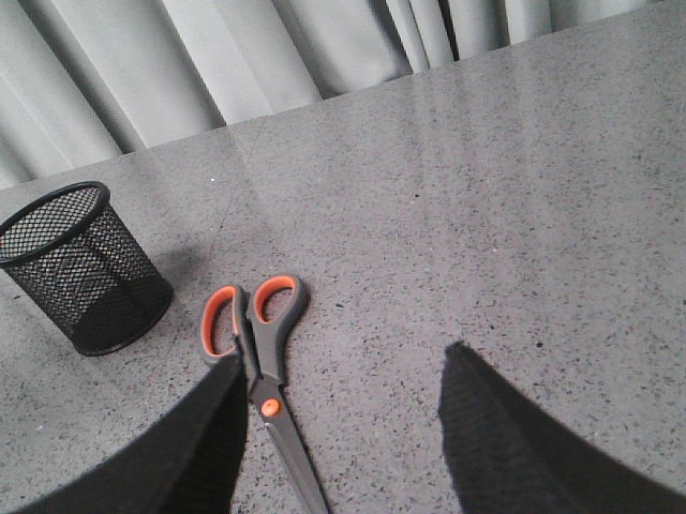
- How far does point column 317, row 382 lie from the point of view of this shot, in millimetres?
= 297
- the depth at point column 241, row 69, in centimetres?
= 62.1
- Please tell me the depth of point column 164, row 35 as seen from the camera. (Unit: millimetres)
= 629
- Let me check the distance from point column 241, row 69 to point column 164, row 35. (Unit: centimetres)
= 10.2
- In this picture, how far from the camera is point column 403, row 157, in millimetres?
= 468
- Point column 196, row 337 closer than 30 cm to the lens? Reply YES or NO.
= NO.
